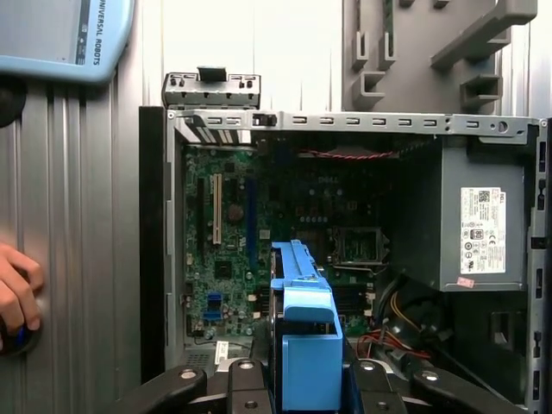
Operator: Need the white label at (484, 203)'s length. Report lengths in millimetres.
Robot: Around 77 millimetres, longest side.
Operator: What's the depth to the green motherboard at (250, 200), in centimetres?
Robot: Close to 42.8 centimetres.
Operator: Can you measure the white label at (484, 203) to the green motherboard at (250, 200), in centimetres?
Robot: Estimated: 25.2 centimetres.
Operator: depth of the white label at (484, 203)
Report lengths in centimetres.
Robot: Depth: 30.3 centimetres.
